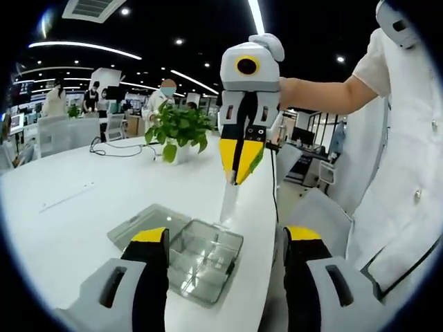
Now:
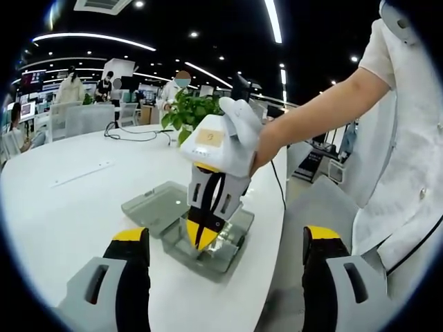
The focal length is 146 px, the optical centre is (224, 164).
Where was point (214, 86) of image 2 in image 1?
[201, 93]
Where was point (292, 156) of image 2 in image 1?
[281, 164]
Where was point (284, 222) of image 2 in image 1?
[275, 238]
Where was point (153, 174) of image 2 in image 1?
[138, 195]
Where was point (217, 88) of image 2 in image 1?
[204, 95]
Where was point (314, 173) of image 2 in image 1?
[305, 176]
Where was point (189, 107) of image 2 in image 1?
[172, 120]
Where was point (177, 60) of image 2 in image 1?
[163, 68]
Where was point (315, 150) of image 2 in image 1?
[304, 153]
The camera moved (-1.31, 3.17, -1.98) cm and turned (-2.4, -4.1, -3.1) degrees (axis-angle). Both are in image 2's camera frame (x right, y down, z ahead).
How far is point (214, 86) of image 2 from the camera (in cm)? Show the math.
Match in image 1: (201, 93)
Lens distortion: too large to triangulate
Depth by eye ≈ 519.2 cm
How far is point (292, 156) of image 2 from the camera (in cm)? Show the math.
Match in image 1: (281, 164)
Lens distortion: too large to triangulate
Depth by eye ≈ 127.2 cm
